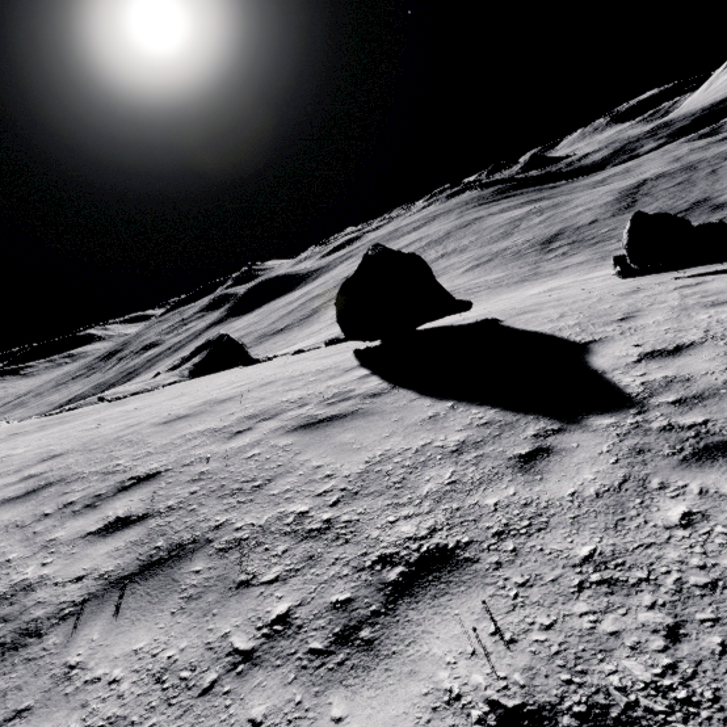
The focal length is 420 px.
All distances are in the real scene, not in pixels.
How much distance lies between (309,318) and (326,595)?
2741 inches

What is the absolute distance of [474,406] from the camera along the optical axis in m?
4.52

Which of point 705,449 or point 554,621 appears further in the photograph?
point 705,449

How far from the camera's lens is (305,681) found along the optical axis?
1.98 meters

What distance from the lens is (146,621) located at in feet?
8.95

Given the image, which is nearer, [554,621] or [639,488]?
[554,621]

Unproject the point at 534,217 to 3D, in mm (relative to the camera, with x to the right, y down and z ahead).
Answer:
(23913, -20302, 58535)

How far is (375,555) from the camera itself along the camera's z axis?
2693 mm

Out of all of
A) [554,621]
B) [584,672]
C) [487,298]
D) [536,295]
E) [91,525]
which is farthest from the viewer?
[487,298]

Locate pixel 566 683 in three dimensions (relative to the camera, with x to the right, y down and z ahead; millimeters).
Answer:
(812, 1282, 1621)

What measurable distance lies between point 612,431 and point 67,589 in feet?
14.7

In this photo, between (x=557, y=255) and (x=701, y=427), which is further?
(x=557, y=255)

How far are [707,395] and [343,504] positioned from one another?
3077 millimetres

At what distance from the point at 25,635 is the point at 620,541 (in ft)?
12.9

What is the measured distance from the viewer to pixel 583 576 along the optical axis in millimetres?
2055

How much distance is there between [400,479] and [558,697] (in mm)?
1998

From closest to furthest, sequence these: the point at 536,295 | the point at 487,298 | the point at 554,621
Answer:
the point at 554,621
the point at 536,295
the point at 487,298

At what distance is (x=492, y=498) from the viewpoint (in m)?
2.89

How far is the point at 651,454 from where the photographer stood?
9.22 ft

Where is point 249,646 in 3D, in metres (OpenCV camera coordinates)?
(-0.63, 1.56, 2.29)

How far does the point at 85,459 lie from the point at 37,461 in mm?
1806

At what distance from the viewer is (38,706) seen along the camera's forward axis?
231 centimetres

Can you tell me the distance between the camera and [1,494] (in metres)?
6.43
